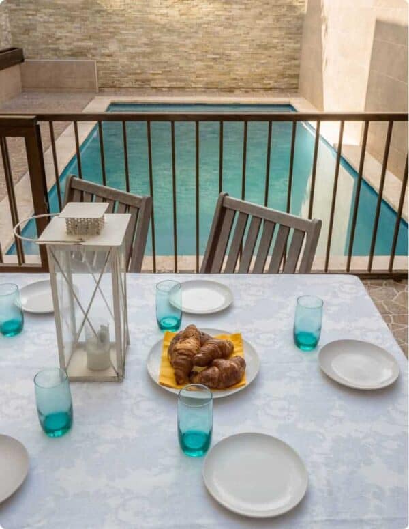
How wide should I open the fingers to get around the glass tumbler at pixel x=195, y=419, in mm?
It measures about 70 millimetres.

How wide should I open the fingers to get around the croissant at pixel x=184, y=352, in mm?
It measures about 64 millimetres.

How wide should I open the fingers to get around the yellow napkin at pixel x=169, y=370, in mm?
It measures about 194 millimetres.

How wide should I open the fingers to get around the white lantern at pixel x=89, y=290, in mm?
It measures about 160 millimetres.

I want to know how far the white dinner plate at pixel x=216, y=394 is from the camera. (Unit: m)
The white dinner plate at pixel x=216, y=394 sits about 1.784 metres away.

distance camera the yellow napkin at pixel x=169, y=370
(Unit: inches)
Around 73.2 inches.

